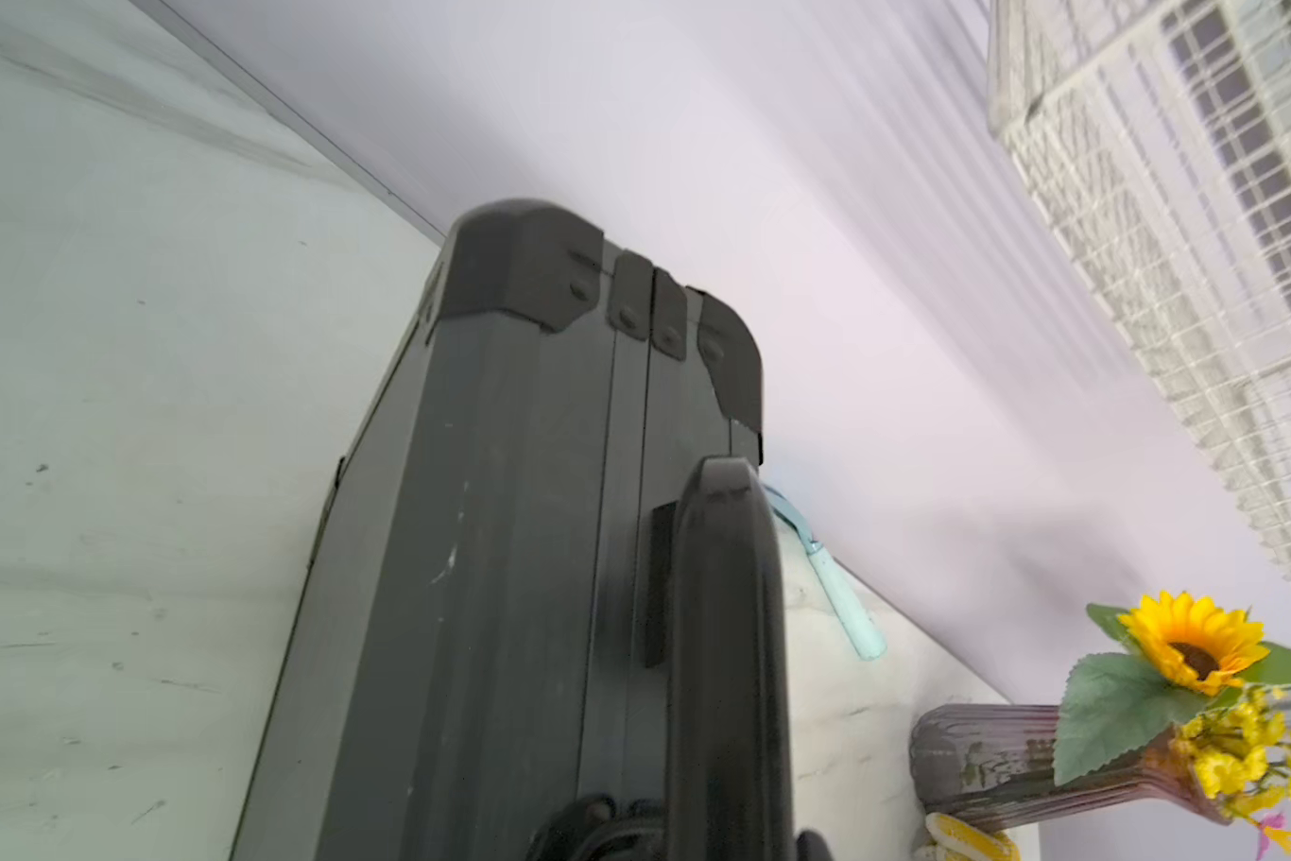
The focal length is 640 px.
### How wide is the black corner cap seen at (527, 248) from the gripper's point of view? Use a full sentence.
To fit around the black corner cap seen at (527, 248), the fingers should spread 0.037 metres.

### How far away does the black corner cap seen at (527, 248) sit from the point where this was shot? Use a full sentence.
The picture puts the black corner cap seen at (527, 248) at a depth of 0.162 metres.

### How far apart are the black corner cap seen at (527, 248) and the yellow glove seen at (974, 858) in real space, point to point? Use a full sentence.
In the real scene, the black corner cap seen at (527, 248) and the yellow glove seen at (974, 858) are separated by 0.554 metres, point to point.

